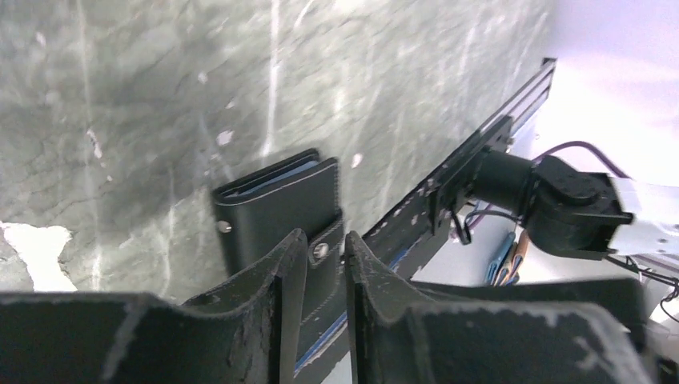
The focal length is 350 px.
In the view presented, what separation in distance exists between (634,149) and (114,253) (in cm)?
69.9

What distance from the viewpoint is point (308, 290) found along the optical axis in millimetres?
221

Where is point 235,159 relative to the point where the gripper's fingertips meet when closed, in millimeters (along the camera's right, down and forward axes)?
(-45, -35, 21)

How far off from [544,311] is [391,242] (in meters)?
0.302

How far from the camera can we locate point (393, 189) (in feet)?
0.985

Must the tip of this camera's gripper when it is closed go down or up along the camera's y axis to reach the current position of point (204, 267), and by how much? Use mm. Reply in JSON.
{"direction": "down", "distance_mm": 21}

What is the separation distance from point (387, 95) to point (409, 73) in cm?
2.9

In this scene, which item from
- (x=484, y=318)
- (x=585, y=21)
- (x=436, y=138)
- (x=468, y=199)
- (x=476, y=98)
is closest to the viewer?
(x=484, y=318)

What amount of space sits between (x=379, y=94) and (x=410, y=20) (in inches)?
2.15

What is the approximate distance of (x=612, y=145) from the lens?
56.3cm

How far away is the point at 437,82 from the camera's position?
0.963ft

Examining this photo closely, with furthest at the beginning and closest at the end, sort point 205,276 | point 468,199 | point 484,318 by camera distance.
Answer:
point 468,199
point 205,276
point 484,318

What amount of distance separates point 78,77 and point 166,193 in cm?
5.4

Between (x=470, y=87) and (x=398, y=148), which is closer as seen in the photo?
(x=398, y=148)

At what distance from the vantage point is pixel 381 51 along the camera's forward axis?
0.226 m

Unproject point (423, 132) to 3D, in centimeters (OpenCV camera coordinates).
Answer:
(7.6, -5.5, 30.6)

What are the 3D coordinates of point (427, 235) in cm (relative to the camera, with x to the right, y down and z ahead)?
(9.8, 4.6, 38.4)

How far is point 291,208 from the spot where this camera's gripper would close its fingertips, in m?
0.044

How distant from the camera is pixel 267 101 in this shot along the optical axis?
173mm

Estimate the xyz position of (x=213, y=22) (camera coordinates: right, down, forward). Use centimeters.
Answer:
(-5.1, -7.0, 14.1)

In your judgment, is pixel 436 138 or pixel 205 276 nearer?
pixel 205 276

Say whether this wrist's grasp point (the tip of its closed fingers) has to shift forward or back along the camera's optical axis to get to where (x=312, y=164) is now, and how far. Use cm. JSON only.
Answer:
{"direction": "forward", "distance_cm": 4.9}

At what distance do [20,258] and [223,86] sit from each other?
0.324ft

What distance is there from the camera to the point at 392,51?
0.234 m

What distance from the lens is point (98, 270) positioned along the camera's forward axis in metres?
0.140

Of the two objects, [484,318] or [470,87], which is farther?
[470,87]

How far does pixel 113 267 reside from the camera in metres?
0.144
